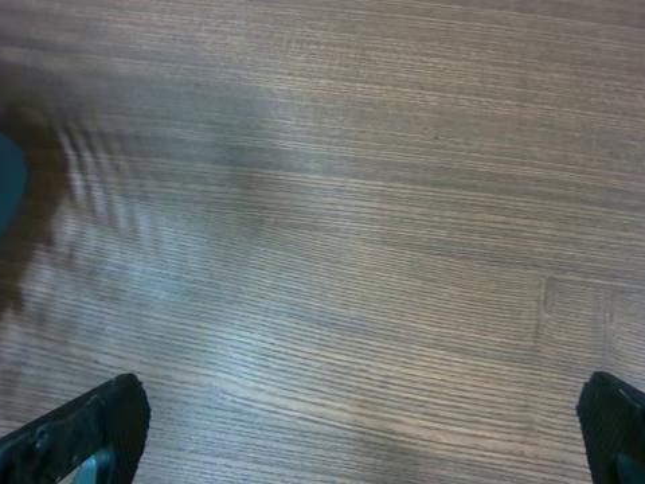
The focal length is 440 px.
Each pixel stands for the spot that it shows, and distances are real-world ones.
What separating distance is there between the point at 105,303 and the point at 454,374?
0.641 feet

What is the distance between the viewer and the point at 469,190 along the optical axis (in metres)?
0.253

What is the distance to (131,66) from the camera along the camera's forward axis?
0.305 meters

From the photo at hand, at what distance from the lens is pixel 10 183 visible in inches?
10.17

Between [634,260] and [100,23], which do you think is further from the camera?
[100,23]

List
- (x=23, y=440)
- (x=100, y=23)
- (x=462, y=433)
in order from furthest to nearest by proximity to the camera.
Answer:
(x=100, y=23)
(x=462, y=433)
(x=23, y=440)

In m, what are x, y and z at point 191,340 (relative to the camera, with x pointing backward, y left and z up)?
(-0.243, 0.070, -0.053)

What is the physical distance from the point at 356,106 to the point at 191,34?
0.129 m

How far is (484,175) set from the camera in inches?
10.05

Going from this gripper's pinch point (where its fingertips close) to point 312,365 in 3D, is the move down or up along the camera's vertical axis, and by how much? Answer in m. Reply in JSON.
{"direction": "down", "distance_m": 0.031}

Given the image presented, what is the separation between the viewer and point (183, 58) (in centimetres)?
30.3

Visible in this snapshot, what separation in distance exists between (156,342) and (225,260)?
0.057 m

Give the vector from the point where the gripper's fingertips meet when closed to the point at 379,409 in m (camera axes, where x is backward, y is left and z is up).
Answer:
(-0.127, -0.021, -0.052)

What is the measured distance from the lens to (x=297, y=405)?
227 millimetres

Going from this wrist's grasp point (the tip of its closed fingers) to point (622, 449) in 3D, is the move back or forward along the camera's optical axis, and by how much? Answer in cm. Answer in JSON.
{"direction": "back", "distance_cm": 1.9}

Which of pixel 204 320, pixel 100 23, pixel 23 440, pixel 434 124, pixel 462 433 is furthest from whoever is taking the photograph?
pixel 100 23

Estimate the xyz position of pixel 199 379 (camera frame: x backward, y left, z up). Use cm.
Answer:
(-23.6, 6.4, -7.2)

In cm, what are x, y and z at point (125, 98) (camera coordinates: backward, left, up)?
(-29.7, 12.7, 9.3)

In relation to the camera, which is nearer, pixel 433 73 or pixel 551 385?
pixel 551 385

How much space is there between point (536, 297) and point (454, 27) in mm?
190

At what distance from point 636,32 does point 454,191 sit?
0.177 m

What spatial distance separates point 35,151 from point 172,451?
0.203 metres

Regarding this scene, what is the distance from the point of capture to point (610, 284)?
0.228 m

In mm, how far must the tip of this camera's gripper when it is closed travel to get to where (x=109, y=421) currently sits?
49

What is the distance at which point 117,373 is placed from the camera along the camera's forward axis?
24.2 centimetres

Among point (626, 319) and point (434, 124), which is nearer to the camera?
point (626, 319)

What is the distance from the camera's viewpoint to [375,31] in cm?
29.5
